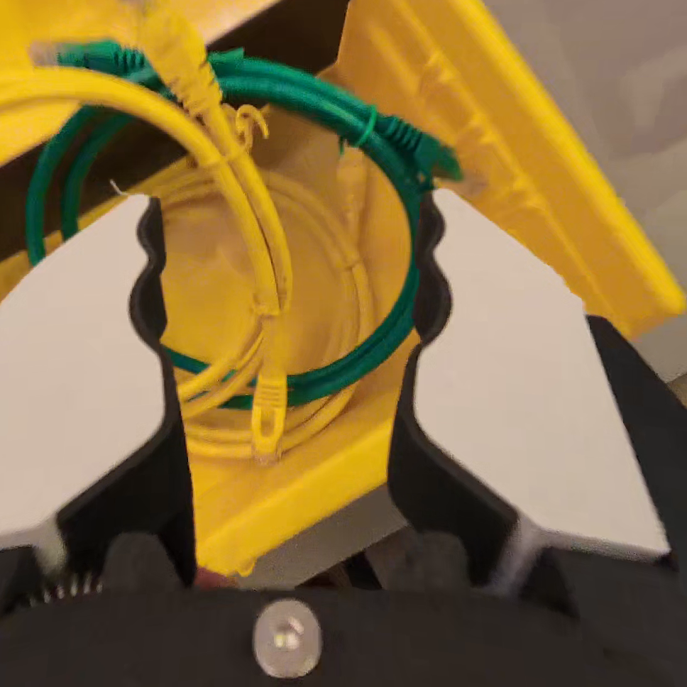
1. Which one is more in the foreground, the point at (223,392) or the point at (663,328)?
point at (223,392)
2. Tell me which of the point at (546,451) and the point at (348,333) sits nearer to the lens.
point at (546,451)
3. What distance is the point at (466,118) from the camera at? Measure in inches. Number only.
6.8
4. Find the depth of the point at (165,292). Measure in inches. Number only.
9.5
